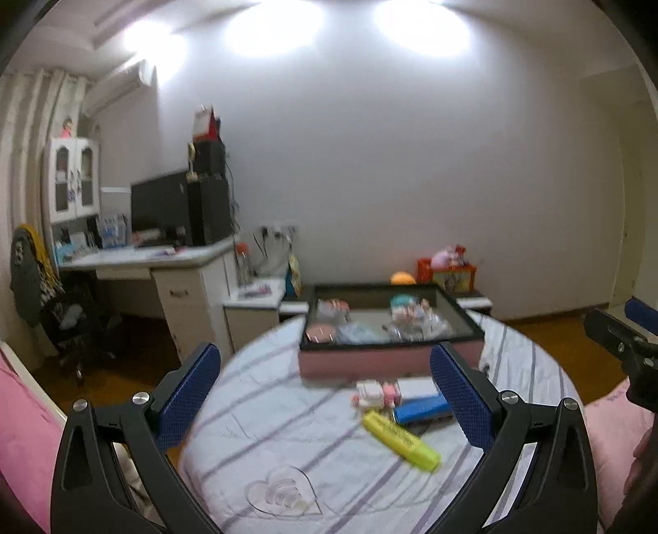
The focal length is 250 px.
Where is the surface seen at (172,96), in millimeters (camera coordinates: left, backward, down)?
(1091, -1263, -1259)

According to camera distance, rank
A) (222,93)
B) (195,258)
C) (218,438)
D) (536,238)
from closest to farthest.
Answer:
(218,438)
(195,258)
(222,93)
(536,238)

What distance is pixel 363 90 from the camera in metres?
1.23

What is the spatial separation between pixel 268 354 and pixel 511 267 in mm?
1815

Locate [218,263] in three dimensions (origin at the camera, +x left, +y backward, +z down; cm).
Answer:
(53.1, -121.1, -3.2)

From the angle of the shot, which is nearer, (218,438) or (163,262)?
(218,438)

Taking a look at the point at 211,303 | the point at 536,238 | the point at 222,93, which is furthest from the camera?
the point at 536,238

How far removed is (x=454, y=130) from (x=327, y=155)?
0.83 m

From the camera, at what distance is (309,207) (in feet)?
4.78

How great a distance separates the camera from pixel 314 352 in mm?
330

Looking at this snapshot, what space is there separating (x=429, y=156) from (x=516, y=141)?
752 mm

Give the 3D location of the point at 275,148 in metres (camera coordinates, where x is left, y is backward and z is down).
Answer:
(0.281, -1.362, -0.727)

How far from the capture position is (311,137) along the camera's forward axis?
52.51 inches

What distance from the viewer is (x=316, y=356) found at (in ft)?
1.08

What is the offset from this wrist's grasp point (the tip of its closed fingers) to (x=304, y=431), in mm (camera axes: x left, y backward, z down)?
(21, -112, 148)

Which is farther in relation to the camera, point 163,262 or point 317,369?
point 163,262

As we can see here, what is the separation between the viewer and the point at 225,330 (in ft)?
4.11

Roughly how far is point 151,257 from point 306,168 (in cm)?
99.8

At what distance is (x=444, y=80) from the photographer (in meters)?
1.15

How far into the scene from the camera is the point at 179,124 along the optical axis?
4.357 feet

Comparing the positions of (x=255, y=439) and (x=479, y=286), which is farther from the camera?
(x=479, y=286)

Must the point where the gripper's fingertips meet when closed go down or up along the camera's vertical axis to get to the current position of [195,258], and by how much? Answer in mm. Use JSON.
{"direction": "up", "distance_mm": 87}

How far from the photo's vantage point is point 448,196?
1376mm

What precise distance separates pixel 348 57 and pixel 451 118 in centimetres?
74.9

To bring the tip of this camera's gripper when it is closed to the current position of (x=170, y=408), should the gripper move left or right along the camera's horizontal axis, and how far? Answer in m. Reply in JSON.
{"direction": "left", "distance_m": 0.048}

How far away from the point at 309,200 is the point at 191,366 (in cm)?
143.4

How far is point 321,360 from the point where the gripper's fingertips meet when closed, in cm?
22.0
